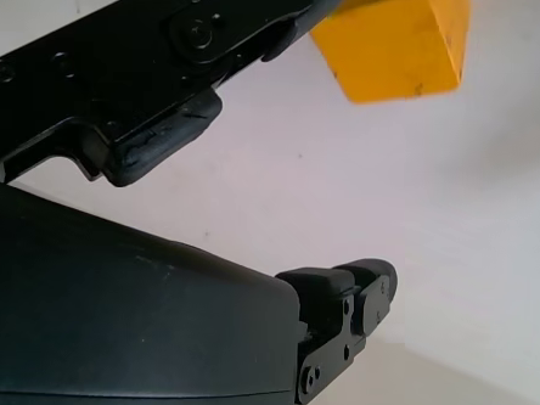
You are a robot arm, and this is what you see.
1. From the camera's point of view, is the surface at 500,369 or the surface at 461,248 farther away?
The surface at 500,369
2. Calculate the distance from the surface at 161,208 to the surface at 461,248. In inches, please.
12.2 inches
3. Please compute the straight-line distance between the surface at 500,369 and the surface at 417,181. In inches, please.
17.1 inches
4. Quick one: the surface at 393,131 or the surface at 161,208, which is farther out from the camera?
The surface at 161,208
